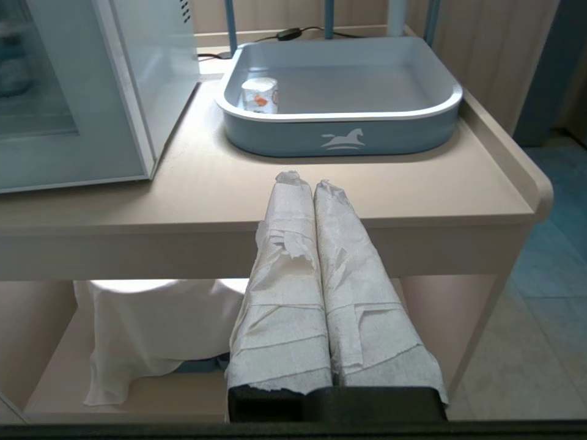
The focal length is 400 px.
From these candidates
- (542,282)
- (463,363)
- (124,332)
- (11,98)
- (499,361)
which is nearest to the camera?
(11,98)

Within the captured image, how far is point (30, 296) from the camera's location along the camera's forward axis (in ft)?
2.63

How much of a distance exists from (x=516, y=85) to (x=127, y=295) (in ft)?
3.48

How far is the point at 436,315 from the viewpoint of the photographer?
0.74 meters

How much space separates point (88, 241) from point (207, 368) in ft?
1.52

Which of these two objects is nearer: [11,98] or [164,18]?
[11,98]

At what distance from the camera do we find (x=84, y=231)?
1.474ft

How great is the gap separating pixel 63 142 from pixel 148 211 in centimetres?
12.8

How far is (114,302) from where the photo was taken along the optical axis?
708 millimetres

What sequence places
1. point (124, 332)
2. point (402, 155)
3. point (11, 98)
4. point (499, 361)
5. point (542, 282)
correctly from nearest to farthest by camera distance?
point (11, 98), point (402, 155), point (124, 332), point (499, 361), point (542, 282)

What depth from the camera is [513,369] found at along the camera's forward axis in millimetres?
1266

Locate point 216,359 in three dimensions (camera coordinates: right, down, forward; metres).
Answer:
(-0.158, 0.286, 0.808)

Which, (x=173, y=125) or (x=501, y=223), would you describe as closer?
(x=501, y=223)

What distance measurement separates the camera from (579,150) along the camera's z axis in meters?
2.07

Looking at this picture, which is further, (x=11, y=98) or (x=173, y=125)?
(x=173, y=125)

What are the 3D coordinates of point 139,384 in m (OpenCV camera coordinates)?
(-0.320, 0.341, 0.808)

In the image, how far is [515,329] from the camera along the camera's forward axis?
1.37 metres

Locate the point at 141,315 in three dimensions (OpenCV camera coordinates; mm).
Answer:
(-280, 175, 719)

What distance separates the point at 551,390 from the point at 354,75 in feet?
3.72

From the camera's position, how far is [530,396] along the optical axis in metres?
1.20

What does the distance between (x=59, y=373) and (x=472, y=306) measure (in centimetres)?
83.1

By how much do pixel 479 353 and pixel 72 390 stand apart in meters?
1.17

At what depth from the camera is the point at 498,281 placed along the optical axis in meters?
0.52
